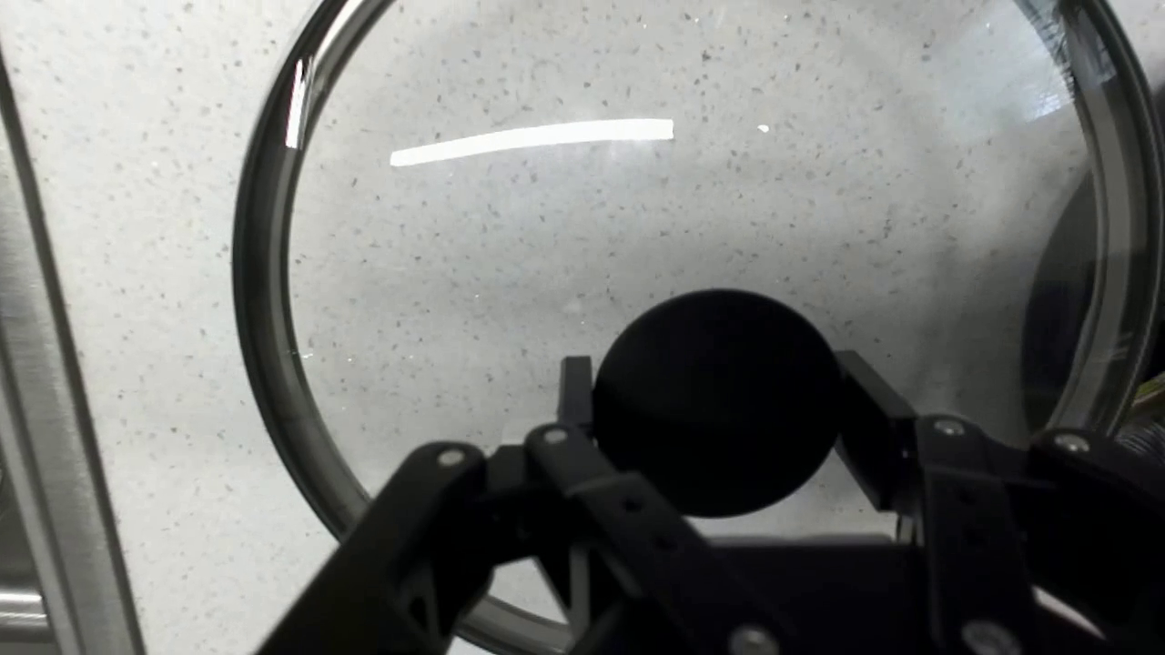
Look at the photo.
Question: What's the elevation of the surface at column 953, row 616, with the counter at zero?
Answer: roughly 21.9 cm

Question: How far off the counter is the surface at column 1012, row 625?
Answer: roughly 22.1 cm

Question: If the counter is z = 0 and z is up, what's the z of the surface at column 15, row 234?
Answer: roughly 0.0 cm

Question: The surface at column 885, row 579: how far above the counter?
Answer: roughly 20.6 cm

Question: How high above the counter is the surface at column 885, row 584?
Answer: roughly 20.7 cm

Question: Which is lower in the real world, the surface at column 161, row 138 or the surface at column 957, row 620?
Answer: the surface at column 161, row 138

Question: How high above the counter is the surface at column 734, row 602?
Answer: roughly 21.6 cm

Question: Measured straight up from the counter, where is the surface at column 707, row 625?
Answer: roughly 22.0 cm

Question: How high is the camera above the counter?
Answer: roughly 27.6 cm

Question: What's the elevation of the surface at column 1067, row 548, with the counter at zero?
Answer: roughly 18.2 cm

